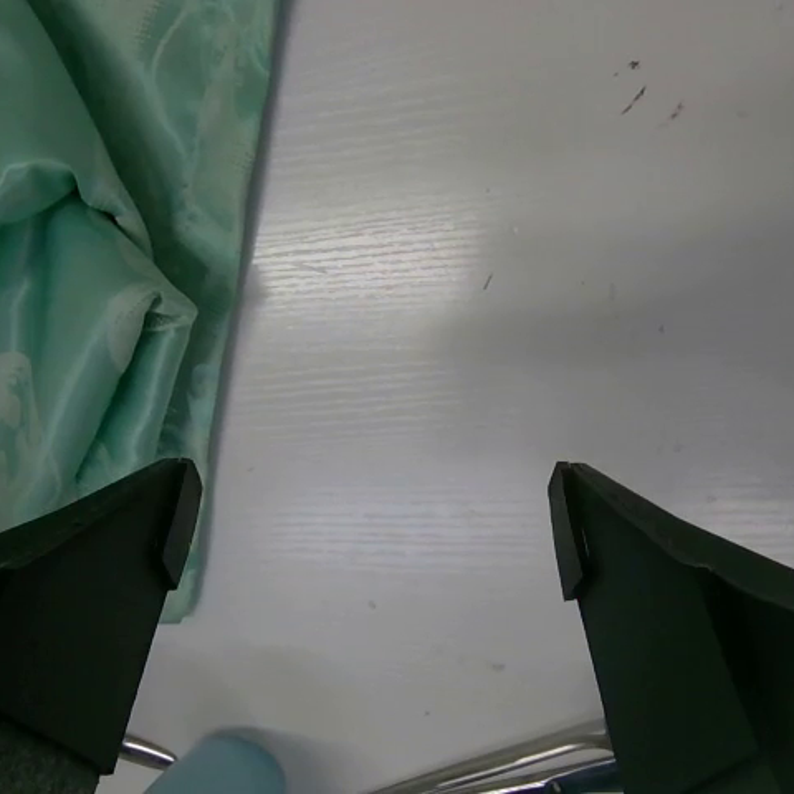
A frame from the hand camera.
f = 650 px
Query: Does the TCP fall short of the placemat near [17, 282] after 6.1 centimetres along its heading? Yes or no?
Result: yes
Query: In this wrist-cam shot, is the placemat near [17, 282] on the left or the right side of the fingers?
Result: left
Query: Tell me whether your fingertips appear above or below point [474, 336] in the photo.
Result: below
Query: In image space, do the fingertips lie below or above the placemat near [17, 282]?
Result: below
